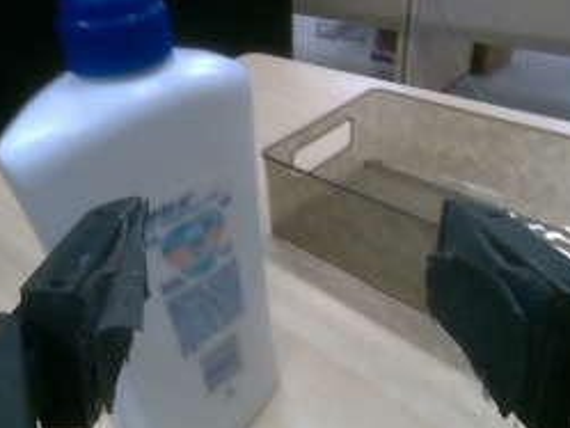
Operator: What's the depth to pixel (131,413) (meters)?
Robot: It's 0.220 m away.
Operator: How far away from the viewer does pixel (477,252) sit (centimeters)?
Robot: Roughly 8.9 cm from the viewpoint.
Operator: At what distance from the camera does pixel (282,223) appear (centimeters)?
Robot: Roughly 39.4 cm.
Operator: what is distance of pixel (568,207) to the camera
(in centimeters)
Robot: Looks like 39.5 cm.
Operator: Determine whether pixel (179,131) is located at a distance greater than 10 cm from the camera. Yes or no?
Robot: yes
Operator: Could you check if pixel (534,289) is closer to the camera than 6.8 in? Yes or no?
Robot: yes
